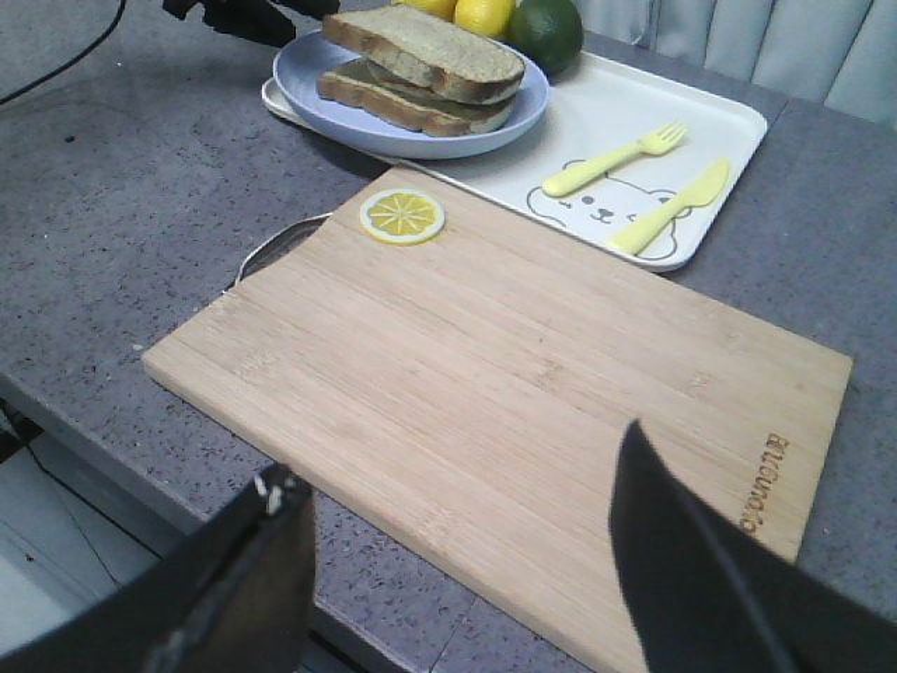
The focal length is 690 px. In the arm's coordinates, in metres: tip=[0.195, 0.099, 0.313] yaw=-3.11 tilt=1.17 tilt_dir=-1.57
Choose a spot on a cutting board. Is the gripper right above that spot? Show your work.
Cutting board: pixel (453, 382)
Going straight down, the gripper lands: below the image
Offset right in the image: about 0.010 m
Offset up in the image: about 0.186 m
Image right, in the arm's axes = (cos(yaw), sin(yaw)) = (cos(-3.11), sin(-3.11)) = (-1.000, -0.032)
Image up, in the arm's axes = (-sin(yaw), cos(yaw)) = (0.032, -1.000)
Move = offset right * image right + offset up * image up = 0.010 * (-1.000, -0.032) + 0.186 * (0.032, -1.000) = (-0.004, -0.186) m
Goal = tip + move = (0.195, 0.099) + (-0.004, -0.186) = (0.191, -0.087) m
Length of the move = sqrt((-0.004)^2 + (-0.186)^2) = 0.186 m
Lined up (within 0.02 m)? 0.186 >= 0.02, so no
